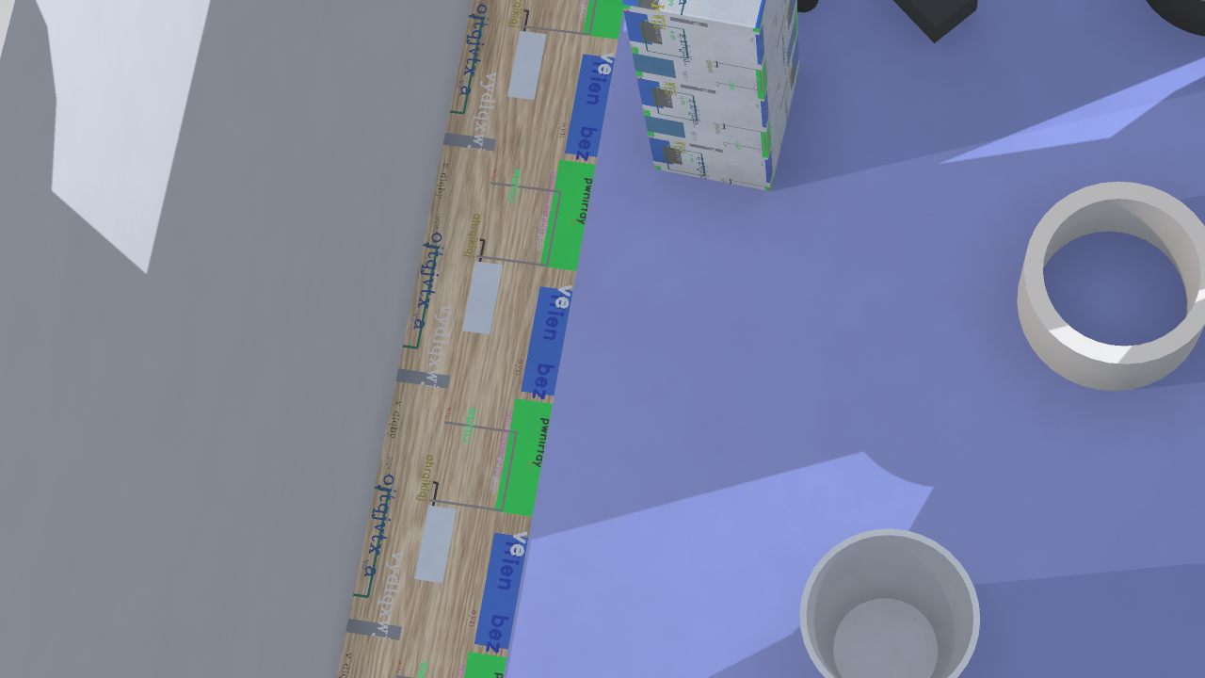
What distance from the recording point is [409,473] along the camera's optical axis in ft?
6.885

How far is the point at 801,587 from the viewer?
3.887 feet

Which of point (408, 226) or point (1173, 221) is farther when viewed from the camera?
point (408, 226)

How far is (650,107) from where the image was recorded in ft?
3.849

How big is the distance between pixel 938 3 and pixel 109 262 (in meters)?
0.485

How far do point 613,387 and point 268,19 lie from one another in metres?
0.497

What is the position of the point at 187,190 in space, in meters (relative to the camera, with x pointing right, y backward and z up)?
(-0.256, -1.475, 0.092)

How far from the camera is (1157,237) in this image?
1.208 m

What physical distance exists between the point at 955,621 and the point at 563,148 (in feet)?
3.669

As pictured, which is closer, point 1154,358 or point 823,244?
point 1154,358

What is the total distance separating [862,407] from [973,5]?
0.225 meters

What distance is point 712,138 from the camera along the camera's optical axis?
1.194 m

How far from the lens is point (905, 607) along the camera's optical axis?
1.173 m

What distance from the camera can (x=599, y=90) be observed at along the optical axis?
218.8 centimetres

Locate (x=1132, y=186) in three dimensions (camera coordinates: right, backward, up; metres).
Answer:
(0.262, -1.179, 0.075)

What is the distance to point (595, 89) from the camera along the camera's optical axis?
2189 millimetres

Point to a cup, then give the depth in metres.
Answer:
[890,609], 1.173 metres

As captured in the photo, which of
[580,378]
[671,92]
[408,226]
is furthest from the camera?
[408,226]
